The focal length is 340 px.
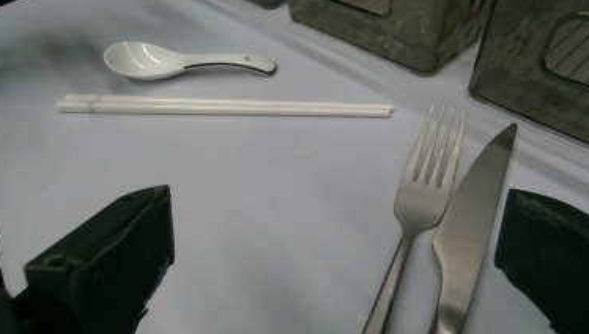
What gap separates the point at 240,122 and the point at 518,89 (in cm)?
16.4

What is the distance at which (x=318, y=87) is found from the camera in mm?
237

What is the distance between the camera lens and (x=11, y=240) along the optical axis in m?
0.190

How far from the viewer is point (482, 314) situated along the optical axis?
129mm

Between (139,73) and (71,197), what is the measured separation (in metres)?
0.113

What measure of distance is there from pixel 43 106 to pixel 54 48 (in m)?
0.103

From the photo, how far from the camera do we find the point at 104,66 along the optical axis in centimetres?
30.3

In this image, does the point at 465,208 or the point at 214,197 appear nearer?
the point at 465,208

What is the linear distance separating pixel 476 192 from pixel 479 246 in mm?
29

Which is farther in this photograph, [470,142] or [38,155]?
[38,155]

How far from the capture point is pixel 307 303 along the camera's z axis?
0.143 metres

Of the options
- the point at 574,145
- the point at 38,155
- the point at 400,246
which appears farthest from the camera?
the point at 38,155

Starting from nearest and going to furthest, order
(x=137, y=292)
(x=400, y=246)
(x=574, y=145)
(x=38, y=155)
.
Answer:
(x=137, y=292) < (x=400, y=246) < (x=574, y=145) < (x=38, y=155)

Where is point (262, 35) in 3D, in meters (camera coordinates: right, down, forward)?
(-0.028, -0.113, 0.297)

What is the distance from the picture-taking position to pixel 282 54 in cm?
27.2

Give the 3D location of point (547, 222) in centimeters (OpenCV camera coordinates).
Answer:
(5.2, 1.1, 6.9)

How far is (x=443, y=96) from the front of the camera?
212 millimetres

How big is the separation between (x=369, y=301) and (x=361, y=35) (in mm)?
188

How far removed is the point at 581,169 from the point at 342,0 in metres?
0.180

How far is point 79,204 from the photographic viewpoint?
0.658 feet

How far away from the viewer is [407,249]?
149 mm

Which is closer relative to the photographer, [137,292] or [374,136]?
[137,292]

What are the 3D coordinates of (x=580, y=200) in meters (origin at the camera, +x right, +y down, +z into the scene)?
(0.130, 0.015, 0.153)
